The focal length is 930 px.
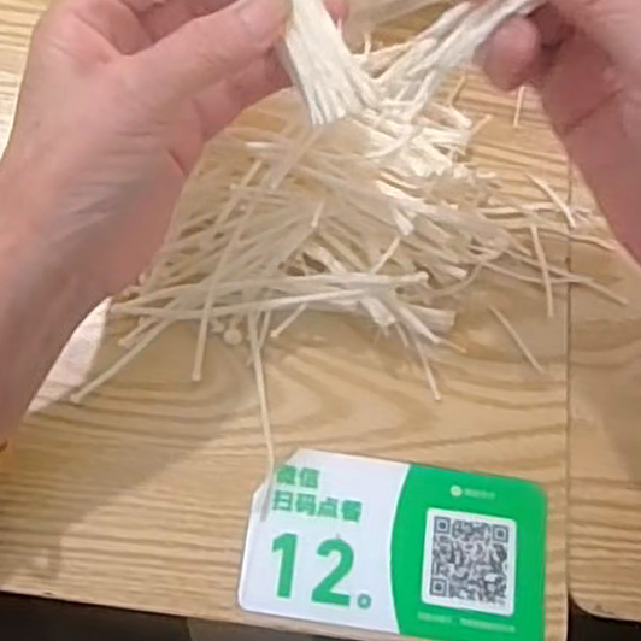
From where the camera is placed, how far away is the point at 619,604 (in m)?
0.355

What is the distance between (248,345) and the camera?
36.3cm

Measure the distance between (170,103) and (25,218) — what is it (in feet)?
0.176

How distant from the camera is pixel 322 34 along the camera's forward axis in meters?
0.291

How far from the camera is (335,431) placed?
14.17 inches

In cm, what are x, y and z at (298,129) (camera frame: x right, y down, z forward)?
(-0.8, -7.0, 33.6)

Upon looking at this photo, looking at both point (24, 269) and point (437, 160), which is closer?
point (24, 269)

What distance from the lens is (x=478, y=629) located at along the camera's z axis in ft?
1.121

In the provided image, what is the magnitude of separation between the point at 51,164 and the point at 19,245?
25 millimetres

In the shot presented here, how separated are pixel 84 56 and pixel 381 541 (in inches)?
7.92

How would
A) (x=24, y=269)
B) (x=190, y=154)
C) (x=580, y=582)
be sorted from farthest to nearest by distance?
(x=580, y=582), (x=190, y=154), (x=24, y=269)

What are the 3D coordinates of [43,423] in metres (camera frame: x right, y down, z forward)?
(-0.105, 0.039, 0.349)

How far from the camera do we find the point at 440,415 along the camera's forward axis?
0.366 meters

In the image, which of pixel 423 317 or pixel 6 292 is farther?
pixel 423 317

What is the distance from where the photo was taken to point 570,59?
0.289 meters

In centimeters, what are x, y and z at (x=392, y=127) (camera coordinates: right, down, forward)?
(2.7, -7.2, 34.4)

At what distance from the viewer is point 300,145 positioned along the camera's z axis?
1.083 ft

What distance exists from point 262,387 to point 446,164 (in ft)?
0.361

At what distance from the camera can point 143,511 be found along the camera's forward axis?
346 mm

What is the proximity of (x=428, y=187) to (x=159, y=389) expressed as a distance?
0.128m

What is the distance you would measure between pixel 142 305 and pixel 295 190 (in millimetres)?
77

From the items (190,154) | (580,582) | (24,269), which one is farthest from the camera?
(580,582)

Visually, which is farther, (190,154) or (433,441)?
(433,441)
